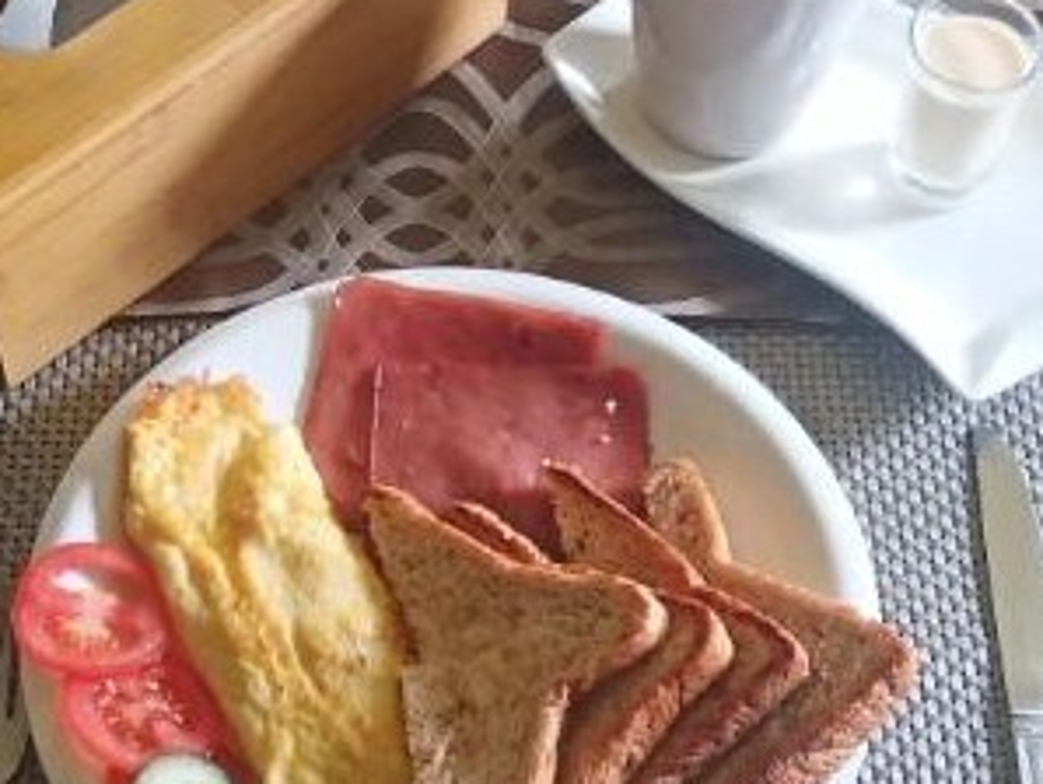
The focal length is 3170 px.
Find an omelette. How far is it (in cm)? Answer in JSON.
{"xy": [278, 631], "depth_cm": 93.3}
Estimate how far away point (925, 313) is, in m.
1.046
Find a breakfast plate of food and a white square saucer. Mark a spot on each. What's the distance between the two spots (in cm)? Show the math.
Breakfast plate of food: pixel (453, 649), depth ≈ 92.7 cm
White square saucer: pixel (901, 243), depth ≈ 106.6 cm
Offset in the image plane ≈ 19.5 cm
Depth offset = 106.6 − 92.7 = 13.9 cm
Distance = √(offset in the image plane² + depth offset²) = √(19.5² + 13.9²) = 23.9 cm
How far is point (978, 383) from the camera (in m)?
1.030
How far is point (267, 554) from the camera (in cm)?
94.9
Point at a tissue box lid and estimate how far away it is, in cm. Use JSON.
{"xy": [159, 29], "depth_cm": 101.4}
